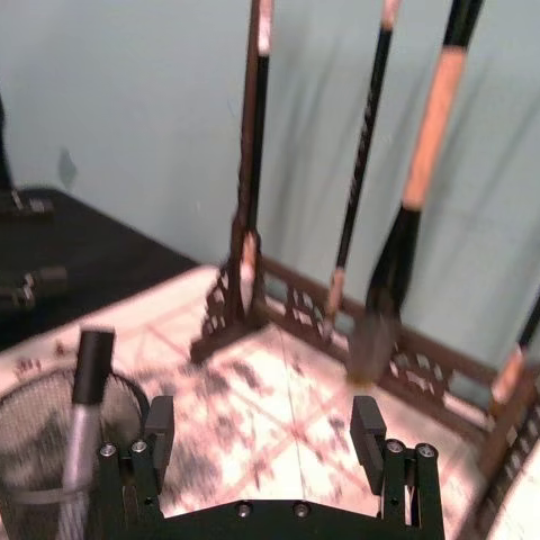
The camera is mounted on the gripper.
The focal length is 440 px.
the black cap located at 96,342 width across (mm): 19
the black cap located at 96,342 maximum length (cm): 4.1
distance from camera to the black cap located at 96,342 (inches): 9.7
